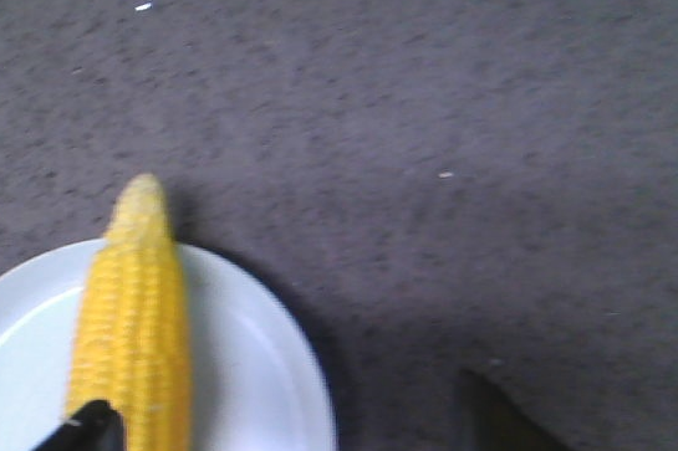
Operator: Does the corn located at (x=131, y=362) lie within pixel columns width / 2 to width?
Robot: no
Operator: If the camera wanted to lean toward the corn located at (x=131, y=362), which way would it lean, left or right?
Robot: left
